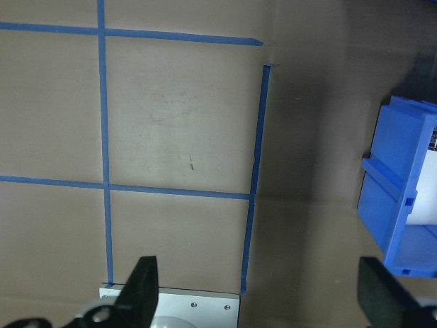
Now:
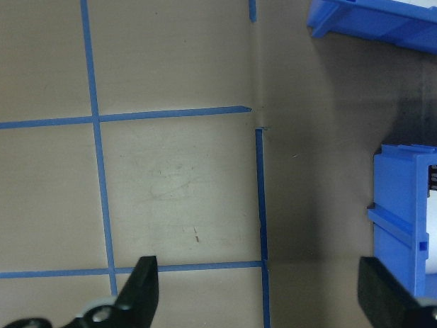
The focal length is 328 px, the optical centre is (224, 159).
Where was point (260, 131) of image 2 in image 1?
[268, 68]
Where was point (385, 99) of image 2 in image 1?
[399, 52]
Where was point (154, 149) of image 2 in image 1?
[159, 72]
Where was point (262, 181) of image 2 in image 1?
[262, 118]
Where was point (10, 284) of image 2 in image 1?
[7, 187]
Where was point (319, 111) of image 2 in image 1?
[330, 55]
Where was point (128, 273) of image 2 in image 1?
[122, 190]
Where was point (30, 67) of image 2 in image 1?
out of view
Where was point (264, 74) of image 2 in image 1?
[282, 7]
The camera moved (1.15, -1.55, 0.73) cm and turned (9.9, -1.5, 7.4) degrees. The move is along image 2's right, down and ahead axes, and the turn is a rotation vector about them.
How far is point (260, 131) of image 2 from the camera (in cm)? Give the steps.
Same point in image 1: (268, 68)
Lens distortion: small
Corrected for the turn = (268, 68) rotated by (-9.9, 1.5, -7.4) degrees = (267, 121)
Shift in y = 121 − 131 = -10 px
Pixels from centre = 121 − 159 = -38 px
Depth = (focal length × move down − pixels from centre × move ahead) / shift = (328 × (-1.55) − (-38) × 0.73) / (-10) = (-508.4 − (-27.74)) / (-10) = -480.66 / (-10) = 48.1 cm
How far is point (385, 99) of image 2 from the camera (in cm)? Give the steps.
Same point in image 1: (399, 52)
Lens distortion: small
Corrected for the turn = (399, 52) rotated by (-9.9, 1.5, -7.4) degrees = (391, 90)
Shift in y = 90 − 99 = -9 px, too small to triangulate
Estimated depth ≈ 46.9 cm
